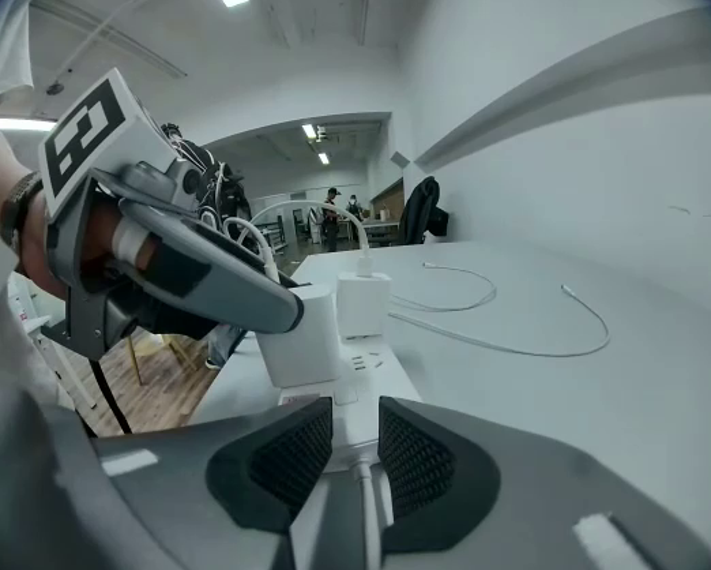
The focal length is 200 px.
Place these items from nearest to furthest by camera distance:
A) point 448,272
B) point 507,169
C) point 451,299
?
point 451,299, point 448,272, point 507,169

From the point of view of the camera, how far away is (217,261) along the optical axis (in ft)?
0.266

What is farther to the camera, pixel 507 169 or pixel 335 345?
pixel 507 169

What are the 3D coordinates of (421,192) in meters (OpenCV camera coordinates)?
(0.529, -0.750, 1.544)

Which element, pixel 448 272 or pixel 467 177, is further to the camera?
pixel 467 177

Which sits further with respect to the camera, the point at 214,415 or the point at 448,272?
the point at 448,272

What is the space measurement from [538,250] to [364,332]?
867 mm

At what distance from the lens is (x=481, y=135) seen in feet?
3.772

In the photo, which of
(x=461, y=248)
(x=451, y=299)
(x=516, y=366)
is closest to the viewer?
(x=516, y=366)

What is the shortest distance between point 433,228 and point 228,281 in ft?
6.500

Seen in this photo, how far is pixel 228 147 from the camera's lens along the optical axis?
13.023ft

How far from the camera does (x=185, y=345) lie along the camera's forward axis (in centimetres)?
158.9

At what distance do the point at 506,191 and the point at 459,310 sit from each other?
126.8 centimetres

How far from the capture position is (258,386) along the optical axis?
0.173 meters

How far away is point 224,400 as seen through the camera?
0.506 ft

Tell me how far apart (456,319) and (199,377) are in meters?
1.680

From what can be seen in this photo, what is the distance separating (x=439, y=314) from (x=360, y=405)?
198mm

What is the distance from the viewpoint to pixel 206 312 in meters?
0.083

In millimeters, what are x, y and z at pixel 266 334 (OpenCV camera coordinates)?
(-53, 29, 113)

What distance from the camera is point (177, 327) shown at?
0.112m

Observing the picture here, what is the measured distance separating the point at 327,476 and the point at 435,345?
0.161 meters

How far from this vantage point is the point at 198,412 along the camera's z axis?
0.452ft

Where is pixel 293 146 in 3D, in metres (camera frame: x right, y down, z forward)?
(-1.596, -3.578, 4.660)
